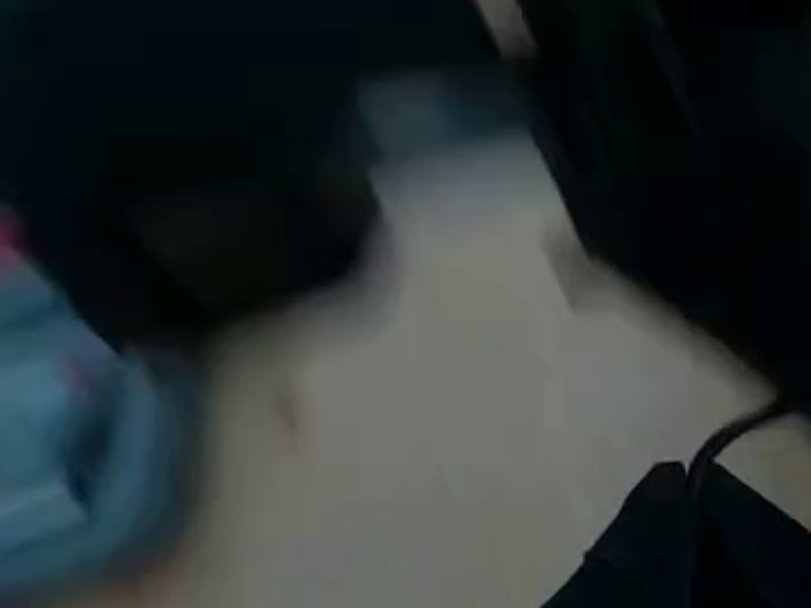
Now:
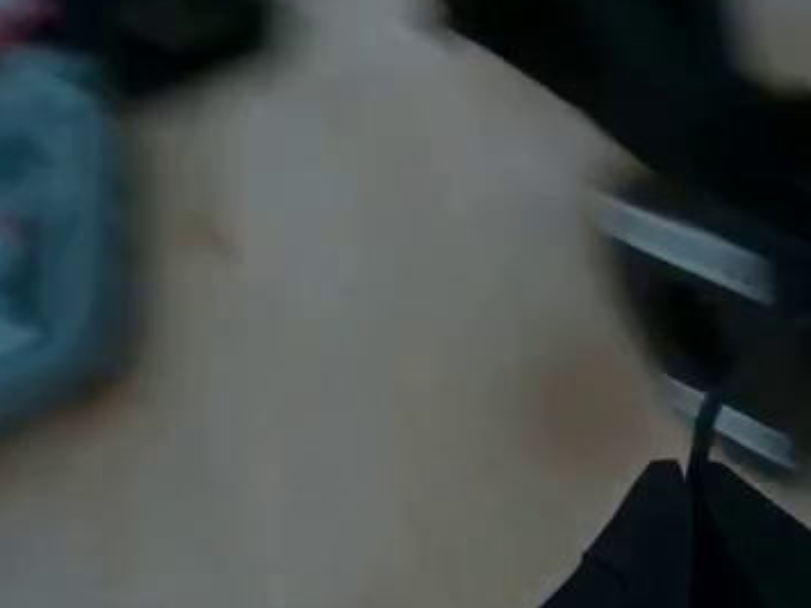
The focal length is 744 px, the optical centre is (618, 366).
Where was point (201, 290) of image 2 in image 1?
[265, 469]
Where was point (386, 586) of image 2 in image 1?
out of view
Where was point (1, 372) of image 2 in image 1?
[46, 545]
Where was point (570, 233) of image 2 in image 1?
hidden
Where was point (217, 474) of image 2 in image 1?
out of view
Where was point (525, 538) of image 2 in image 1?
out of view
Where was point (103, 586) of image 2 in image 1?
out of view
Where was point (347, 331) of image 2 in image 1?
[417, 548]
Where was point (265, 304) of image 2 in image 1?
[332, 498]
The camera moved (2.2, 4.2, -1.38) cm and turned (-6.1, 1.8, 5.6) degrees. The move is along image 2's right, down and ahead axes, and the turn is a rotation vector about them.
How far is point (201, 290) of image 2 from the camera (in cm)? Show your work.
Match in image 1: (265, 469)
Lens distortion: small
With the camera's turn undone = (265, 469) rotated by (6.1, -1.8, -5.6) degrees = (248, 425)
Disparity in y = 425 - 290 = 135 px
Pixels from centre = 425 - 366 = 59 px
Depth = (focal length * move down - pixels from centre * move ahead) / disparity = (744 * 4.2 - 59 * (-1.38)) / 135 = (3124.8 - (-81.42)) / 135 = 3206.22 / 135 = 23.7 cm
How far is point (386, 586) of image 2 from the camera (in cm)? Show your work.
Match in image 1: out of view, so can't triangulate
Depth by eye ~ 17.6 cm
